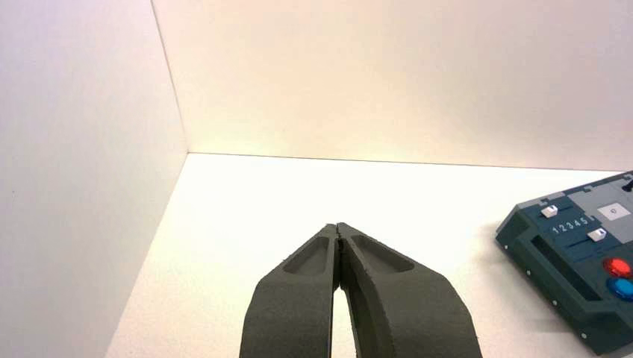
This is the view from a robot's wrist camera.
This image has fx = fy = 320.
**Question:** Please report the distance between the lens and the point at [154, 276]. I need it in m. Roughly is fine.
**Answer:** 0.47 meters.

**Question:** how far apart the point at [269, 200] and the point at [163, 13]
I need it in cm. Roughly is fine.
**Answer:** 34 centimeters.

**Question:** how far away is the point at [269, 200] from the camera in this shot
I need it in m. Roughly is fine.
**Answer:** 0.60 meters.

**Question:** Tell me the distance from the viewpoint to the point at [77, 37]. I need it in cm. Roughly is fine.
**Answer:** 33 centimeters.

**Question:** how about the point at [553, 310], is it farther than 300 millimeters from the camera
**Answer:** Yes.

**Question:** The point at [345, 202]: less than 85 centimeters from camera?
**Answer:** Yes.

